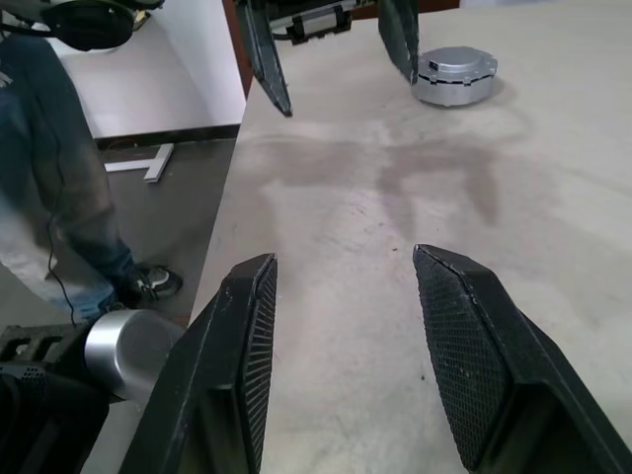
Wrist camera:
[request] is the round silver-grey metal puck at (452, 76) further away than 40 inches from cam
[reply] no
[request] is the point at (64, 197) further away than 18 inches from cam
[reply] yes
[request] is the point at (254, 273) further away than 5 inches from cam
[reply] no
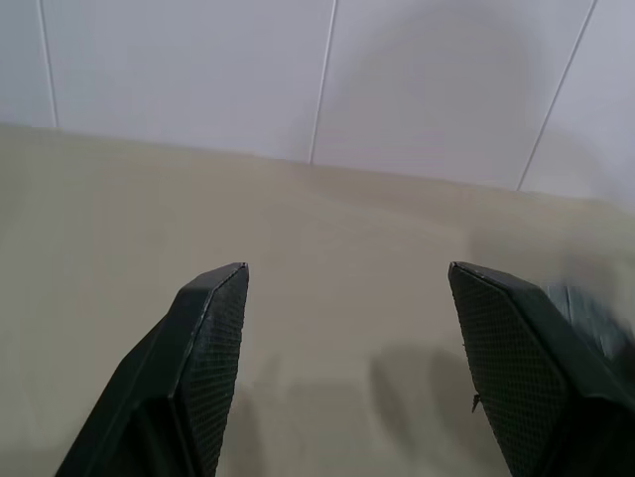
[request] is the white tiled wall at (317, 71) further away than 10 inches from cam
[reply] yes
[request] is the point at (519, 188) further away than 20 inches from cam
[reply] yes
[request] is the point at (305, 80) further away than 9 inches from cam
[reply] yes
